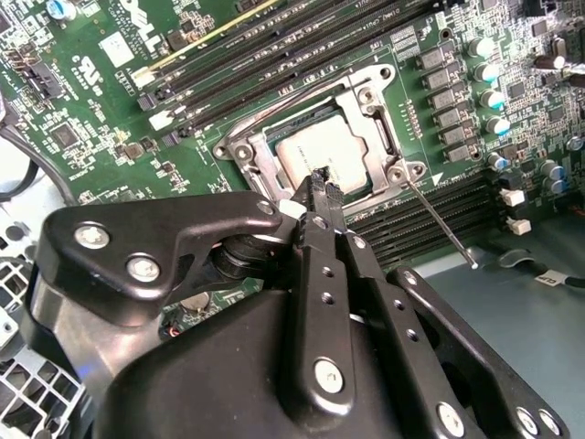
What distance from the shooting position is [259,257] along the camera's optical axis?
0.374ft

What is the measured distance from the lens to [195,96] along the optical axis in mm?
182

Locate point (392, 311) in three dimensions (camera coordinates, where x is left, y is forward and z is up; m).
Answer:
(-0.025, 0.090, -0.023)

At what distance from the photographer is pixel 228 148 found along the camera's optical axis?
0.193 m

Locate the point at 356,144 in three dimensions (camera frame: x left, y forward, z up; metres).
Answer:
(-0.034, 0.189, 0.038)

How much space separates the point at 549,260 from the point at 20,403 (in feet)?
1.003

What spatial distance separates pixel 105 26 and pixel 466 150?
0.191 m

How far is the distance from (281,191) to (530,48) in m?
0.142

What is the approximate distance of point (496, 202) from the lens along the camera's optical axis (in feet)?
0.666

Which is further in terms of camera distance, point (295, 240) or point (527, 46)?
point (527, 46)

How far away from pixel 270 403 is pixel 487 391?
2.25 inches

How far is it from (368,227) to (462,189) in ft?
0.187

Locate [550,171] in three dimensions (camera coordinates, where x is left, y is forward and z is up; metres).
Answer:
(-0.140, 0.194, 0.025)

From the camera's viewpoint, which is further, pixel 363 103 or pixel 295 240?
pixel 363 103

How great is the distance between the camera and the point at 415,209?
21.1 cm

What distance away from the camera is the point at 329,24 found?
16.8 cm

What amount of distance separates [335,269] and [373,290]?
0.012 m

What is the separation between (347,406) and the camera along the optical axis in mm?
62

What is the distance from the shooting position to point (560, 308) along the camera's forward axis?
0.171 m

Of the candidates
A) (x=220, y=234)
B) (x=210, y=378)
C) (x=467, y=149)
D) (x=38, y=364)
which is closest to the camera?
(x=210, y=378)

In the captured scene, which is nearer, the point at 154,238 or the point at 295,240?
the point at 154,238

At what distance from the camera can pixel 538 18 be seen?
0.550ft

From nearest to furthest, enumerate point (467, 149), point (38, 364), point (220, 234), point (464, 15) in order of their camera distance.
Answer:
point (220, 234)
point (464, 15)
point (467, 149)
point (38, 364)
